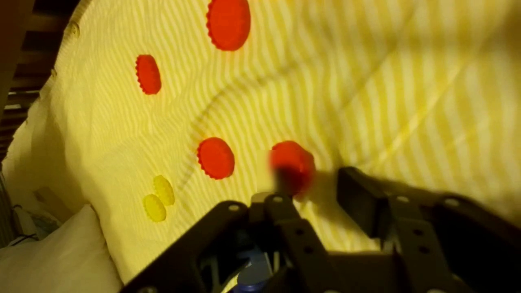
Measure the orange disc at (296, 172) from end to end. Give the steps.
Real size ≈ 3.1 cm
Endpoints: (283, 141), (304, 190)
Size in pixels = √((304 - 283)² + (190 - 141)²) = 53 px
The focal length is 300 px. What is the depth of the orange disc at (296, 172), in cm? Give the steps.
Depth = focal length · real size / size in pixels = 300 · 3.1 / 53 = 17.5 cm
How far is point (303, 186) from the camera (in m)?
0.172
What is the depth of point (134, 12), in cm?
24.1
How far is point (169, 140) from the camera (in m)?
0.256
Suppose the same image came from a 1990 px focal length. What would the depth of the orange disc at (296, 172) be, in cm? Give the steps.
Depth = focal length · real size / size in pixels = 1990 · 3.1 / 53 = 116.4 cm
